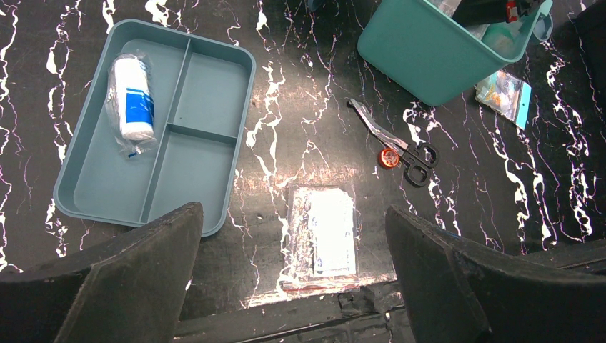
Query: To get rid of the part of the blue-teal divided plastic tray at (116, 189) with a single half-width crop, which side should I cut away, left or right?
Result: Left.
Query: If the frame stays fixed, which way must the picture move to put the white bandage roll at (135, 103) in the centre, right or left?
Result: Right.
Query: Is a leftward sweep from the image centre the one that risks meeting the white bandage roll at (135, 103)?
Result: Yes.
